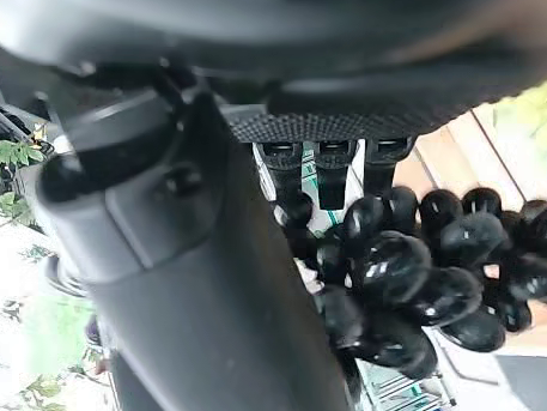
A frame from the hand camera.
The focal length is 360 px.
> From this vantage point, how far off is pixel (310, 114)? Use meters. A rough figure will do. Digits only.
0.07
> depth of pixel (134, 354)
Use meters. A rough figure will do. Digits only.
0.06
> How far is pixel (298, 406) from me, looking through this camera? Use meters. A rough figure will do. Digits only.
0.07
> Distance from camera: which is greater, pixel (207, 402) or pixel (284, 151)?
pixel (284, 151)
